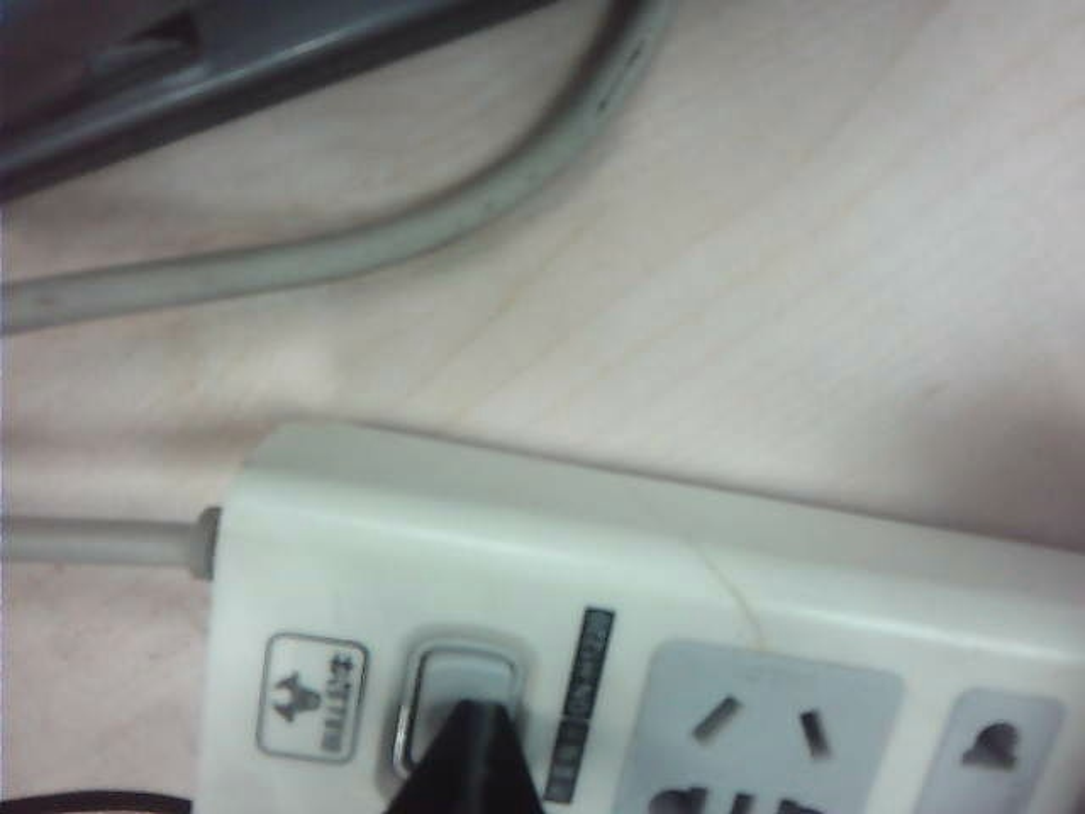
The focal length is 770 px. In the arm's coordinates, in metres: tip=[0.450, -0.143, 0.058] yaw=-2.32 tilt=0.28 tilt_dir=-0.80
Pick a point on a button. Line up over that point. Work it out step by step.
Button: pixel (453, 696)
Where the gripper would land: (499, 588)
Error right in the picture ≈ -0.003 m
Error up in the picture ≈ 0.004 m
Picture right, in the arm's axes = (cos(yaw), sin(yaw)) = (cos(-2.32), sin(-2.32)) = (-0.681, -0.732)
Picture up, in the arm's axes = (-sin(yaw), cos(yaw)) = (0.732, -0.681)
Move = error right * picture right + error up * picture up = -0.003 * (-0.681, -0.732) + 0.004 * (0.732, -0.681) = (0.005, -0.001) m
Target = tip + move = (0.450, -0.143) + (0.005, -0.001) = (0.455, -0.144) m
Distance to move = sqrt(0.005^2 + (-0.001)^2) = 0.005 m
Lined up already (within 0.02 m)? 0.005 < 0.02, so yes
